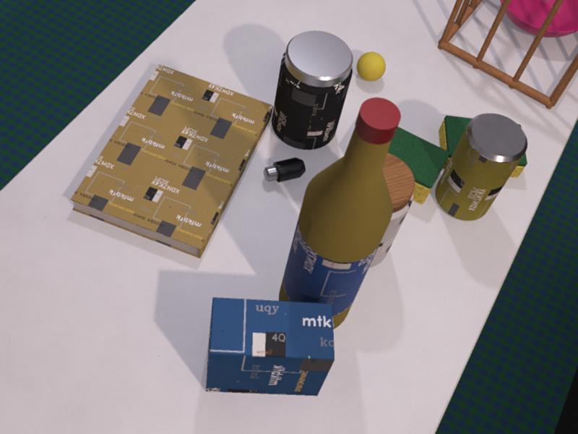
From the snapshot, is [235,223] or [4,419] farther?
[235,223]

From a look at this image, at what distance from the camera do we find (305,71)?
2.555 ft

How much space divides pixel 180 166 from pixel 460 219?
1.070 feet

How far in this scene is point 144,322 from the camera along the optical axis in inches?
28.97

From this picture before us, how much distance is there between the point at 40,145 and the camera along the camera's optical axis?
73.49 inches

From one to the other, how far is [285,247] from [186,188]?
0.127 meters

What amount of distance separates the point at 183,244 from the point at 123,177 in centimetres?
10.3

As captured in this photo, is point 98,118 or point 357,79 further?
point 357,79

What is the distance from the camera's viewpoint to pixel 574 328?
1779 mm

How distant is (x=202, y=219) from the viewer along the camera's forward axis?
0.786 metres

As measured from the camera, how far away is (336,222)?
59.1cm

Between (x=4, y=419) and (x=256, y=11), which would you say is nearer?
(x=4, y=419)

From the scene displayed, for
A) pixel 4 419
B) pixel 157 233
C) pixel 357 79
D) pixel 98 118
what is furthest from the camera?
pixel 357 79

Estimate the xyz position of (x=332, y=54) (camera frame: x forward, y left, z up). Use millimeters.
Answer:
(797, -48, 177)

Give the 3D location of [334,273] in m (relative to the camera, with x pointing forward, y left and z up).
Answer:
(0.644, -0.040, -0.049)

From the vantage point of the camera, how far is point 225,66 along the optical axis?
93.8cm

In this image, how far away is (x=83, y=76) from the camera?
2.009m

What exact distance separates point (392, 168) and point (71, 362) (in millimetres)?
365

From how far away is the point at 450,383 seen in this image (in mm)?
743

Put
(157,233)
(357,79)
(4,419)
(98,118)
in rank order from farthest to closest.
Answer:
1. (357,79)
2. (98,118)
3. (157,233)
4. (4,419)

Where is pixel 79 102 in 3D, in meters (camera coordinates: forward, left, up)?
(1.958, 0.559, 0.306)

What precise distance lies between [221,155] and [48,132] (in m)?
1.199

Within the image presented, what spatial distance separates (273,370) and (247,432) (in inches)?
2.97
